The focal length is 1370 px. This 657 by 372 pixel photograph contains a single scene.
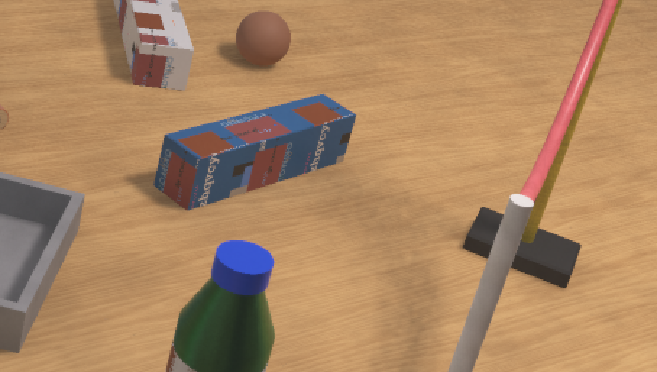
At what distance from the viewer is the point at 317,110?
3.574 feet

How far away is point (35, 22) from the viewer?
120.8cm

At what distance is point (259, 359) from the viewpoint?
703mm

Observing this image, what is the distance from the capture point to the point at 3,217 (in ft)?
3.035

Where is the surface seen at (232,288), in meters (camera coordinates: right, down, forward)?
(-0.048, 0.051, 0.684)

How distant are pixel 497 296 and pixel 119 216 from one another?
1.177 ft

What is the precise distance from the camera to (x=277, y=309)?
0.919 meters

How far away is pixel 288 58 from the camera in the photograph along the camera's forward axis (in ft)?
4.182

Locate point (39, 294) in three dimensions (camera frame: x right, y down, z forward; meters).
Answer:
(-0.177, 0.066, 0.835)

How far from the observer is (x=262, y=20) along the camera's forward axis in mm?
1216

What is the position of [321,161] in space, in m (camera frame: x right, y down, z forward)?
(-0.005, -0.020, 1.098)

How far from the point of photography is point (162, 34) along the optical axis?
45.47 inches

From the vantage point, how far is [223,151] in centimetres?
99.3
